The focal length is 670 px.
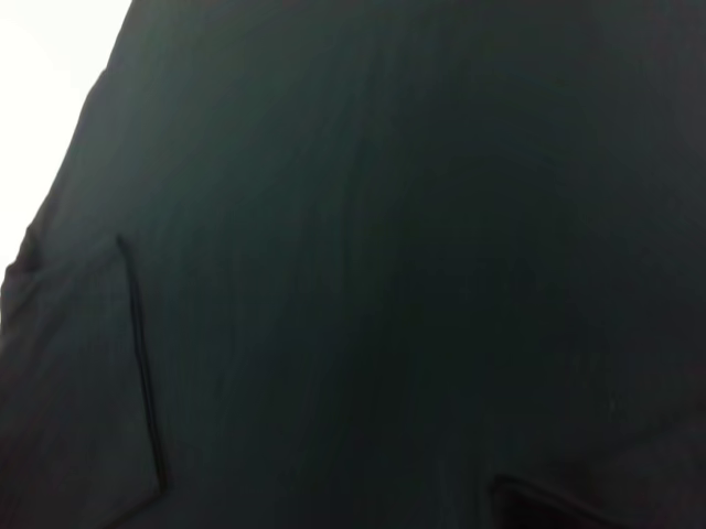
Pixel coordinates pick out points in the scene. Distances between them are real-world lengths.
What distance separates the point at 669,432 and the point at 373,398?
11.9 cm

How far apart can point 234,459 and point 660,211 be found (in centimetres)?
21.8

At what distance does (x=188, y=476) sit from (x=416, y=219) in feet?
0.55

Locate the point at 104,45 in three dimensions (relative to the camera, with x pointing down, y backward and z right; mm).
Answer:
(-186, -567, -215)

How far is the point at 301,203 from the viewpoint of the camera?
1.221 ft

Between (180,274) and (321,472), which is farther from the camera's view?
(180,274)

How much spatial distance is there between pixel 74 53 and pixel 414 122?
14.82 inches

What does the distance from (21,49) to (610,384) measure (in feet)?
2.06

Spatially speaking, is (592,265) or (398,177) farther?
(398,177)

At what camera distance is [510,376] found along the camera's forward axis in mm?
271

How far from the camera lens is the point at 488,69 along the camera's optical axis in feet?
1.15

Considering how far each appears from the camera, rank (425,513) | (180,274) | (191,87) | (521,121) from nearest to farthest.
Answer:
(425,513) → (521,121) → (180,274) → (191,87)

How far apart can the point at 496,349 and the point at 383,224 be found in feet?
0.31

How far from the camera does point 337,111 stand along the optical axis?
1.285 feet

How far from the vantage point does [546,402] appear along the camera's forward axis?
0.26 m

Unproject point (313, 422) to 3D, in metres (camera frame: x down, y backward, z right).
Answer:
(0.072, -0.306, -0.021)

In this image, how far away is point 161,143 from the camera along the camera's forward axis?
1.521ft

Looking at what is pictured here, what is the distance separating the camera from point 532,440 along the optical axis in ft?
0.84

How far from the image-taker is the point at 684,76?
11.56 inches

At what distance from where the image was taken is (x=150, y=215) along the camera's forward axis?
0.43m

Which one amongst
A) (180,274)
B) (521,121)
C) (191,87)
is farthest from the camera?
(191,87)

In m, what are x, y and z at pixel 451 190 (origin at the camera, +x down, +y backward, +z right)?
(-0.037, -0.327, 0.045)

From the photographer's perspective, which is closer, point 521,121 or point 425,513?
point 425,513
